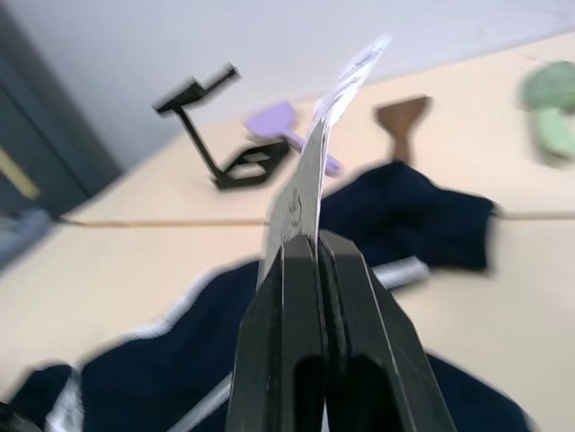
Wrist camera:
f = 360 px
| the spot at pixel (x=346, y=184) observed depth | 286mm |
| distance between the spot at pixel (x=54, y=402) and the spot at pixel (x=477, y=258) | 329mm |
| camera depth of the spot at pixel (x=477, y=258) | 224mm |
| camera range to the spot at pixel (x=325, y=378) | 60mm |
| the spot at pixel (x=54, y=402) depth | 275mm |
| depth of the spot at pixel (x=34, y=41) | 966mm |
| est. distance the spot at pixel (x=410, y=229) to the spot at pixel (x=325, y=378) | 204mm |
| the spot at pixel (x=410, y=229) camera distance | 247mm |
